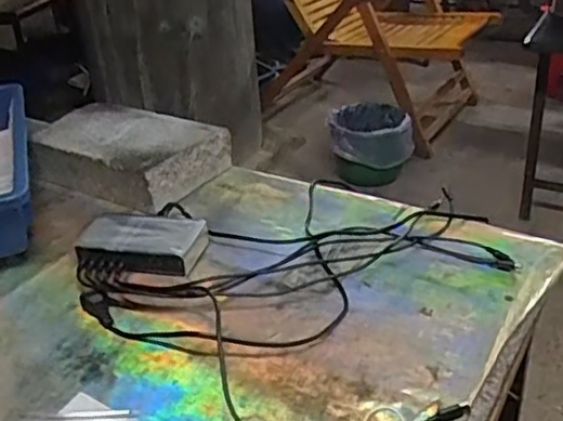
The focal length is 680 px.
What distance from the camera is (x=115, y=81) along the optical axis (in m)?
1.694

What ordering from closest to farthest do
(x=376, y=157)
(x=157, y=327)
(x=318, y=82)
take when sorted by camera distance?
1. (x=157, y=327)
2. (x=376, y=157)
3. (x=318, y=82)

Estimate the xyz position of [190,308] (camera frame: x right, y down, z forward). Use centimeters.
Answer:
(-8.8, 9.5, 65.5)

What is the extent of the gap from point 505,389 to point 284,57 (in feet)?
7.315

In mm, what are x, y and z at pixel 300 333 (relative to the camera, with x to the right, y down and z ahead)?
(18, 114, 624)

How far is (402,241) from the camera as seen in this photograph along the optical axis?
0.712 metres

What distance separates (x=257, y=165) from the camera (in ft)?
6.210

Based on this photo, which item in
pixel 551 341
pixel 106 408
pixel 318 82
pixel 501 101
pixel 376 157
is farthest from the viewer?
pixel 318 82

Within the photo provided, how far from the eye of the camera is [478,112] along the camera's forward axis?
6.771ft

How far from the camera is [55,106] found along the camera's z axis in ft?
7.063

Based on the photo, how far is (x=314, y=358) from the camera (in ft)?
1.925

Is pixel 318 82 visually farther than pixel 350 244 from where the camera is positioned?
Yes

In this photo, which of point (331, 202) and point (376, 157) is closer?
point (331, 202)

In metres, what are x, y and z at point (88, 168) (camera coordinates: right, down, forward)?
(-0.234, -0.051, 0.828)

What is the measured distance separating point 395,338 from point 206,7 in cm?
120.6

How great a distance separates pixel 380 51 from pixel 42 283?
1.399 m

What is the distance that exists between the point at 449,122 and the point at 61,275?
57.86 inches

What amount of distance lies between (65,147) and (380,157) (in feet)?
3.503

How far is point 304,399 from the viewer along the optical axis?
0.552 m

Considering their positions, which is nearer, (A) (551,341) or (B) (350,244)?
(B) (350,244)

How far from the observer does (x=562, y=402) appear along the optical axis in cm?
116.9

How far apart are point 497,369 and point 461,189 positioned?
4.352 feet

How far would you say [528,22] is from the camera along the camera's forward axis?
6.543 ft
